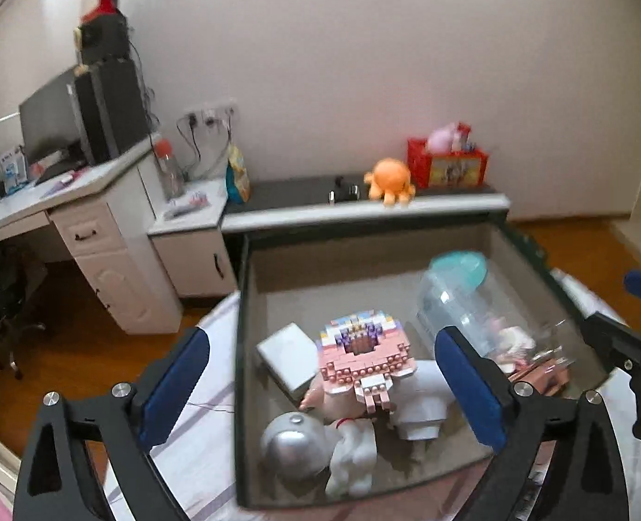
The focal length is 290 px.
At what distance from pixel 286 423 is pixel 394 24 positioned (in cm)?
130.6

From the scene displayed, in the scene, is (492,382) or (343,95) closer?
(492,382)

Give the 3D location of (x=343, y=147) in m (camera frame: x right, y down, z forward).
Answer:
(0.103, -0.496, 1.195)

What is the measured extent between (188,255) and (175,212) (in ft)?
0.589

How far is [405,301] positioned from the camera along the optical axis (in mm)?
270

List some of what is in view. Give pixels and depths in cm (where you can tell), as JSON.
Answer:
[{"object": "dark-rimmed box", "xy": [238, 361], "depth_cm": 18.0}, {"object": "white box", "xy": [287, 358], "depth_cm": 20.5}, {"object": "teal lid", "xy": [468, 268]}, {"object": "white desk", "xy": [84, 202], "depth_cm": 66.9}, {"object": "red crate", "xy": [447, 167], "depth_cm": 106.1}]

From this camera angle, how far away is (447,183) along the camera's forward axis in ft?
3.623

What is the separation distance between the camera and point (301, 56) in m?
0.927

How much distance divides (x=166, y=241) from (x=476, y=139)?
147.8cm

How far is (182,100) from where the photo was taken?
3.211 feet

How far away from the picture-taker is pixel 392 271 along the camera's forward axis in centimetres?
30.0

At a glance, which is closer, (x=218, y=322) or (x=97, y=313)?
(x=218, y=322)

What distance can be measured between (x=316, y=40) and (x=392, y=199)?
0.708 meters

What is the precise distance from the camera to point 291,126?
111.4 cm

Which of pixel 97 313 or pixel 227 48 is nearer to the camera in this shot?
pixel 227 48

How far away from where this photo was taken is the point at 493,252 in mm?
290

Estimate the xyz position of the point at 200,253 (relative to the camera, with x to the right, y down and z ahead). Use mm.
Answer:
(-449, -25, 1016)

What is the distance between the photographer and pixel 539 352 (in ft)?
0.602
